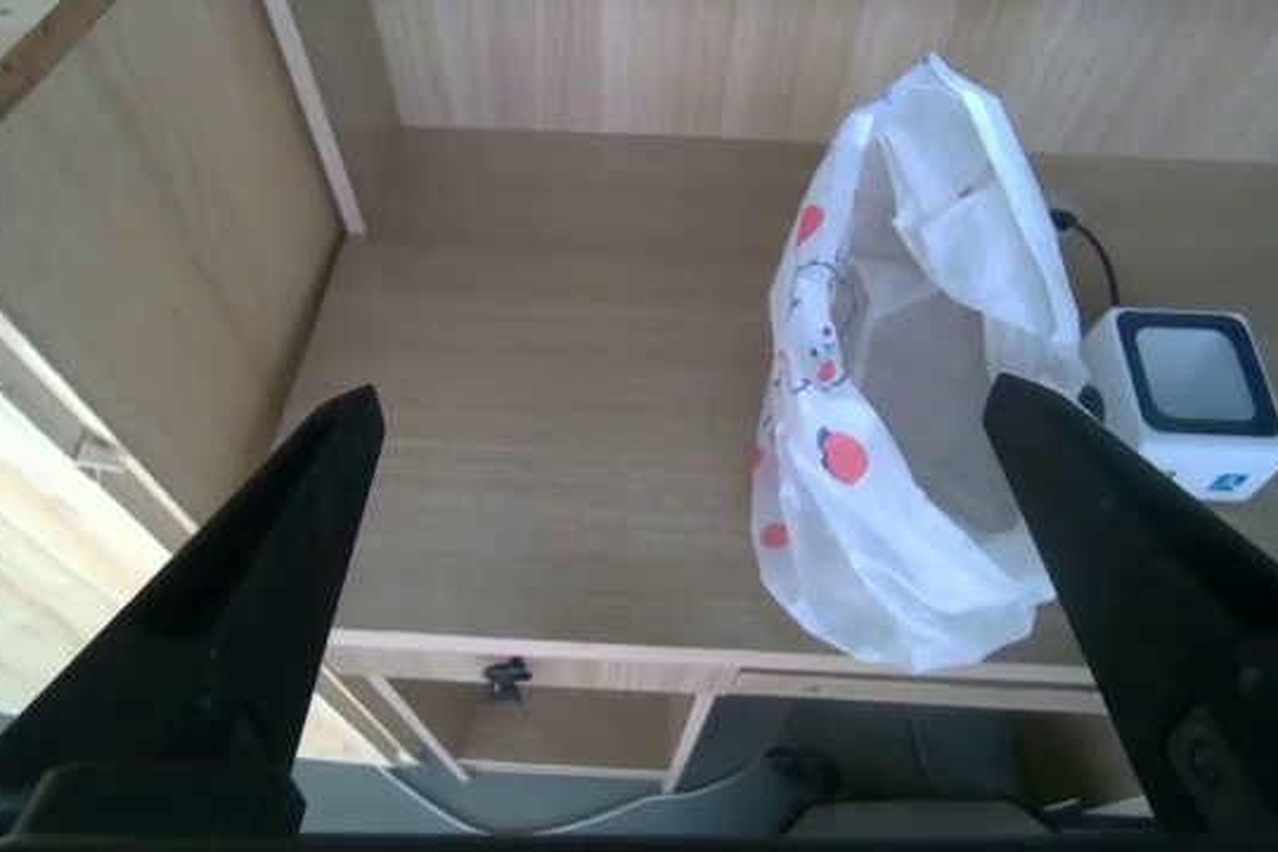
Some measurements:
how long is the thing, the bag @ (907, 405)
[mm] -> 334 mm
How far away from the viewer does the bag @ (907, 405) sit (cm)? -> 54.6 cm
